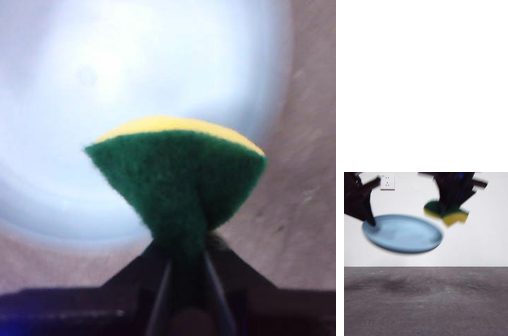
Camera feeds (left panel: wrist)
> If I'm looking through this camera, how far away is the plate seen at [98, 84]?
around 317 millimeters
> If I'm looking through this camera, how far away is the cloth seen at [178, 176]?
around 103 millimeters
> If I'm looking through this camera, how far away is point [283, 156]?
around 312 millimeters
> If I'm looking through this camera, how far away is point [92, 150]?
around 110 millimeters
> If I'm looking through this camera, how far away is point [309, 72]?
around 341 millimeters
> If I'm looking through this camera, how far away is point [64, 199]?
around 293 millimeters
